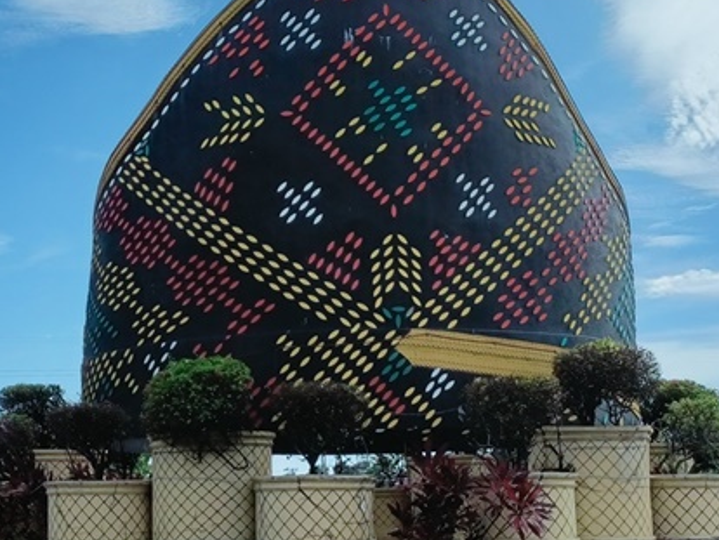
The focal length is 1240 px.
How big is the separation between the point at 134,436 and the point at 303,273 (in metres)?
4.02

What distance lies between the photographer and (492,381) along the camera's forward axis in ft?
60.2

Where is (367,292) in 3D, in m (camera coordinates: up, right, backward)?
(-0.37, 0.11, -19.91)

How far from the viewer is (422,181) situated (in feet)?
67.6

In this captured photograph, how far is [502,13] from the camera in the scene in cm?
2324

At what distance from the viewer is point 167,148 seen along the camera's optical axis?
860 inches

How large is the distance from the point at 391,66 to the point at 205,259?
450cm

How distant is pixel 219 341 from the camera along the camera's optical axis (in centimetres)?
2015

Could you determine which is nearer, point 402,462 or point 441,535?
point 441,535

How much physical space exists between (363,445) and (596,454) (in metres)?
3.73

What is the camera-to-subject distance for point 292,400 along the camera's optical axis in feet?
58.9

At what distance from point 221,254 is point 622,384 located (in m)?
6.71

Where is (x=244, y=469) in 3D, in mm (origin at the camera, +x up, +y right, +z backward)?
(-2840, -1639, -17457)

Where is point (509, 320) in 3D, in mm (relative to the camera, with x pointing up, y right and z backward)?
(-839, 2426, -20747)

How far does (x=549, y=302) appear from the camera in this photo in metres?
21.3

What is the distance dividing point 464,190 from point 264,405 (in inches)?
202

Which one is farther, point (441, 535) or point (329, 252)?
point (329, 252)

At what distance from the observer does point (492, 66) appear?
2210cm

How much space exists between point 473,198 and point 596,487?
5274mm

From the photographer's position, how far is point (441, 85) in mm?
21353
